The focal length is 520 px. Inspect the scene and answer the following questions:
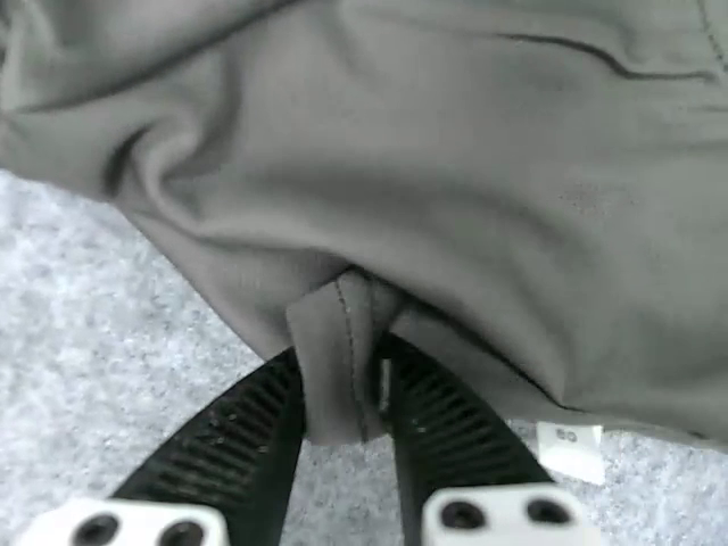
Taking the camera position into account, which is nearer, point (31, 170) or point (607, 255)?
point (31, 170)

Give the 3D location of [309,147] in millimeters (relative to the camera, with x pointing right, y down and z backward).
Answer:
(-10, -29, -126)

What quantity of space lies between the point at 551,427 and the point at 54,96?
153 mm

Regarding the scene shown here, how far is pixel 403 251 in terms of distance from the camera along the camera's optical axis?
0.431 feet

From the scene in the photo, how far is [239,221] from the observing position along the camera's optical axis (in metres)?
0.12

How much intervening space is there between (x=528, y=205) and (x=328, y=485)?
9.5 centimetres

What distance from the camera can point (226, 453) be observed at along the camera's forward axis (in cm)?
9.0

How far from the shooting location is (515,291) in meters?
0.14

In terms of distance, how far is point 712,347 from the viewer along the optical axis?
0.15 metres

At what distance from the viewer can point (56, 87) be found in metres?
0.11

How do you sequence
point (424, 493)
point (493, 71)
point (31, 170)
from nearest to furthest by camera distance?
point (424, 493) → point (31, 170) → point (493, 71)

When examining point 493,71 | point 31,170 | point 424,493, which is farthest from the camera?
point 493,71

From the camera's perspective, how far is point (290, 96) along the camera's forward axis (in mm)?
124

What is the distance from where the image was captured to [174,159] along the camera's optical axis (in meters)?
0.12

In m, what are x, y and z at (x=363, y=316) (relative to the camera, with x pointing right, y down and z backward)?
(0.003, 0.012, -0.126)

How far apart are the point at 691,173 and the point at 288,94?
0.391ft

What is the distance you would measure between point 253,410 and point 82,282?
0.05 m

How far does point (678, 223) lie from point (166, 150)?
143mm

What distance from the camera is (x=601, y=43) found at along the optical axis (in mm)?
142

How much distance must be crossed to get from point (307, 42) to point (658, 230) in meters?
0.11

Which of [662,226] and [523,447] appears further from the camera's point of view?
[662,226]

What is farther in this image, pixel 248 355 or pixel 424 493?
pixel 248 355

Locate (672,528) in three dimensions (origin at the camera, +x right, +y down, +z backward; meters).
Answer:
(0.115, 0.093, -0.183)
